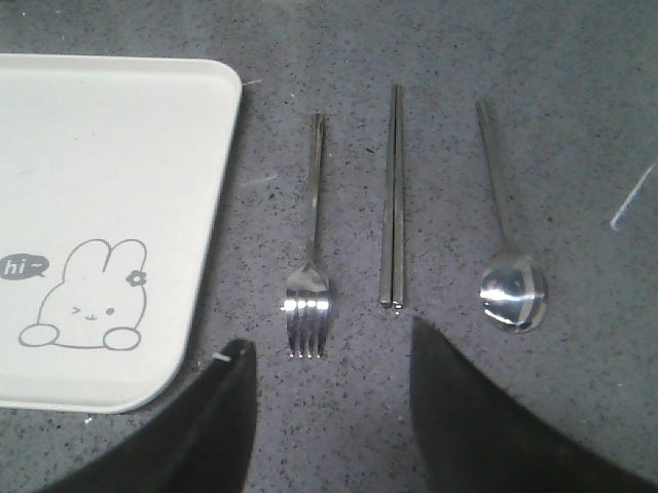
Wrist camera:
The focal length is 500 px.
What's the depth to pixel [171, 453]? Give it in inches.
2.8 in
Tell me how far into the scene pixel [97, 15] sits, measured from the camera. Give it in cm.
44.6 cm
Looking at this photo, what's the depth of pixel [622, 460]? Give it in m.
0.243 m
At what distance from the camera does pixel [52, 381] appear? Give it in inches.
10.5 in
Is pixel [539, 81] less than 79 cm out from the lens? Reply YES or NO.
YES
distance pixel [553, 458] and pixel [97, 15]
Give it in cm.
49.5 cm
